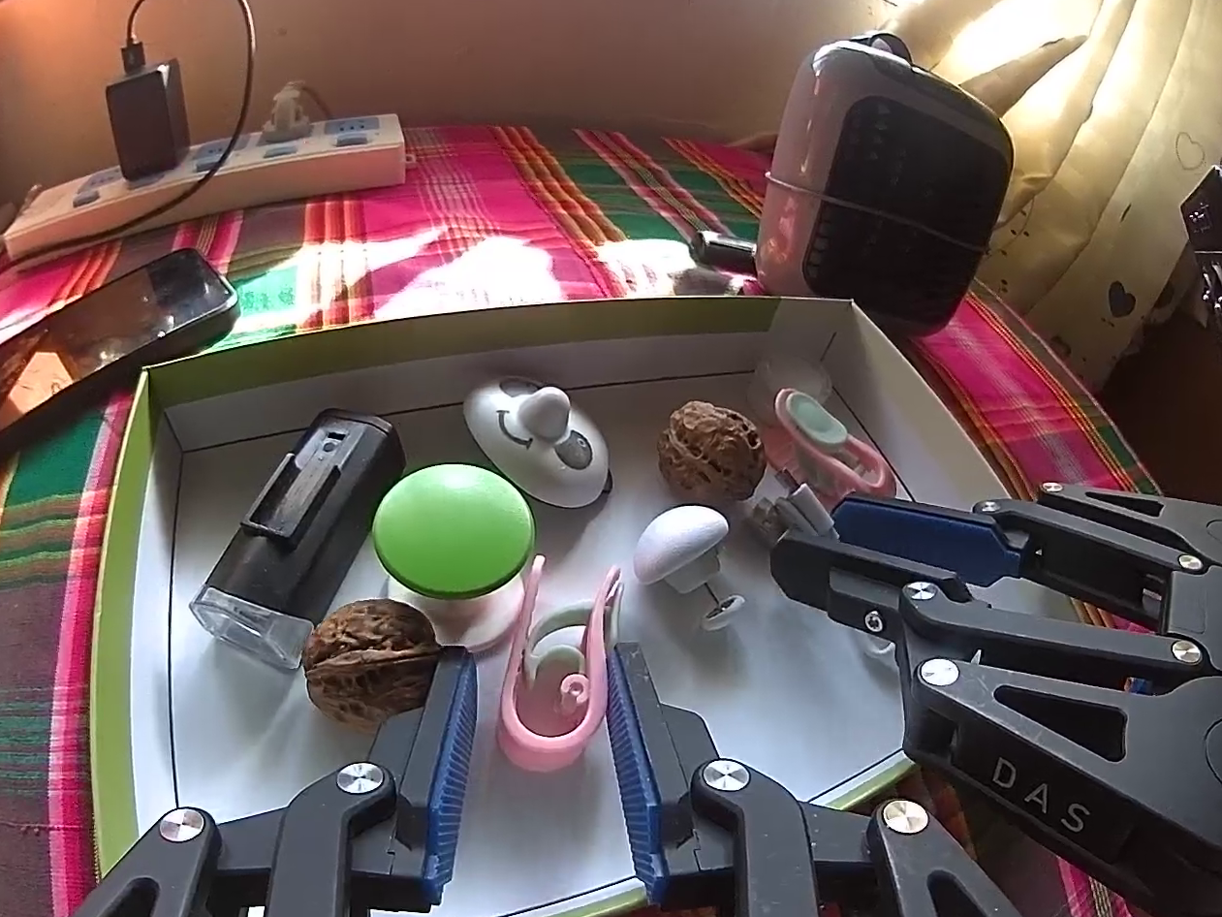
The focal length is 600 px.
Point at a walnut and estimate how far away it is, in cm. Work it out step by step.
Position in the image: (707, 449)
Endpoints: (664, 430), (760, 478)
Span in the image = sqrt((760 - 664)^2 + (478 - 430)^2) = 107 px
Actual span: about 3.0 cm
Depth = focal length * actual span / span in the image = 600 * 3.0 / 107 = 16.8 cm
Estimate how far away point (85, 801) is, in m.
0.100
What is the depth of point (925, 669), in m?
0.084
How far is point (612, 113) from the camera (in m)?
0.414
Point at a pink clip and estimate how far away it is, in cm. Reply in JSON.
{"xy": [546, 733], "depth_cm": 11.6}
